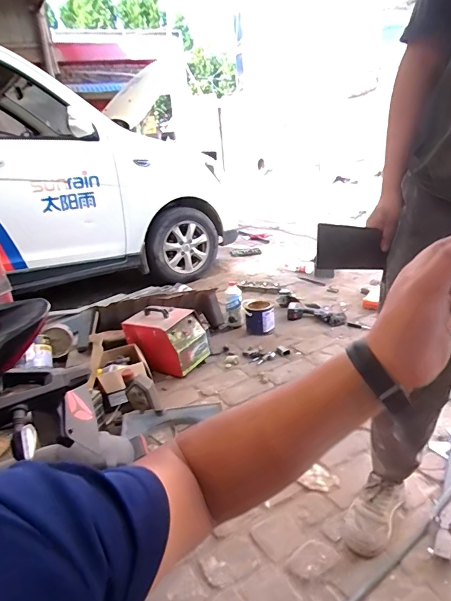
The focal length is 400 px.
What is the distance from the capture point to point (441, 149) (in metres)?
0.664

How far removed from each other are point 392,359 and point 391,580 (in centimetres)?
88.5

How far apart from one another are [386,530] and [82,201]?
2.516 meters

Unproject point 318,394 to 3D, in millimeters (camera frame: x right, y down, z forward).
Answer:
(90, 91, 388)

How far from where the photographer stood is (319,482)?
123.0cm

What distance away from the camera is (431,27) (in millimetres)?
709

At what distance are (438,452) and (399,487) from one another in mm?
304

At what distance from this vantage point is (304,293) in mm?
2751

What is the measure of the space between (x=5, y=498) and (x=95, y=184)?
2.733 meters

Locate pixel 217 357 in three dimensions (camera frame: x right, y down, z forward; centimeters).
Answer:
(-4.2, 28.4, 201.3)

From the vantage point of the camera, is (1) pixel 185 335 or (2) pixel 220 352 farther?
(2) pixel 220 352

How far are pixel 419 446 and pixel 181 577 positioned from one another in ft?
2.213

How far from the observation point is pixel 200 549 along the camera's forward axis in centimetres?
106.3

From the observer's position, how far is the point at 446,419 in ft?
4.710

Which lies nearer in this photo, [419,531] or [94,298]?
[419,531]

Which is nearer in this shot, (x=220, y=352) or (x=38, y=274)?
(x=220, y=352)

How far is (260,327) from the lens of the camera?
7.189 ft

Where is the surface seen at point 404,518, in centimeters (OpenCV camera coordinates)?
(49.0, 59.8, 109.8)

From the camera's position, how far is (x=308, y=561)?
1006 mm

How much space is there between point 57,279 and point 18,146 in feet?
2.830

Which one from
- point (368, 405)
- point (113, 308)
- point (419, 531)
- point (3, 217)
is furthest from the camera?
point (3, 217)

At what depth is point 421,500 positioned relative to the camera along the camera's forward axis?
1.156 metres

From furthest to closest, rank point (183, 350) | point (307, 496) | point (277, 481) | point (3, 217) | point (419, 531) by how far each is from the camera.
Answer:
point (3, 217), point (183, 350), point (307, 496), point (419, 531), point (277, 481)
